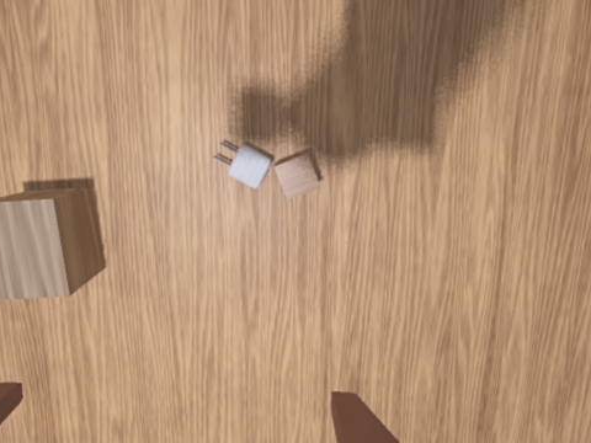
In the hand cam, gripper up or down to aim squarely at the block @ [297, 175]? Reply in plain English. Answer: That's a move up.
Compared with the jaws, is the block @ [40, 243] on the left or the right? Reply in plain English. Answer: Pretty sure it's left.
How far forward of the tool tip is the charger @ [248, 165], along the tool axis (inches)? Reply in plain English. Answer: 10.8 inches or so.
